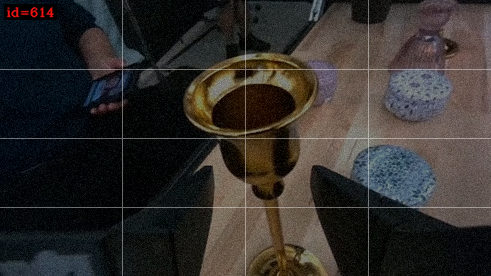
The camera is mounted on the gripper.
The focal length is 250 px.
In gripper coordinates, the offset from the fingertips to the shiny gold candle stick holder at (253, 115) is 0.3 inches left, 1.2 inches up and 0.2 inches back.
